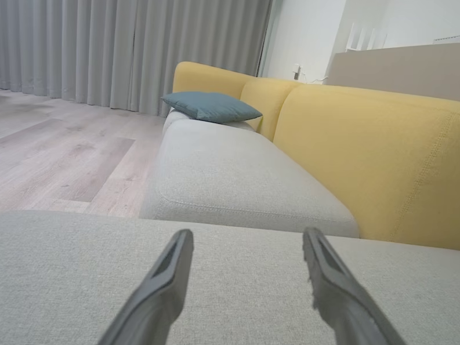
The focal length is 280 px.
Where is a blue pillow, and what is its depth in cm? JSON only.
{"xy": [216, 108], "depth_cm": 165.9}
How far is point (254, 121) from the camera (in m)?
1.95
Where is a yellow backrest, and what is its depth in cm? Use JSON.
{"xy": [412, 155], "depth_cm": 67.7}
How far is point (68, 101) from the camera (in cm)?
320.3
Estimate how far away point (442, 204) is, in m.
0.68
